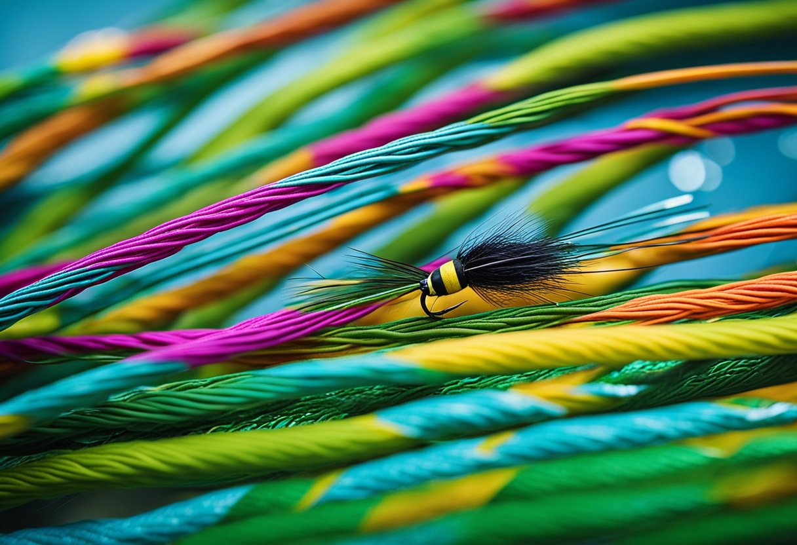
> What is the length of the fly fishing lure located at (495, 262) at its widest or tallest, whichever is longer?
2.1 in
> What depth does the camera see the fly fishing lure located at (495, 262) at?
3.6 in
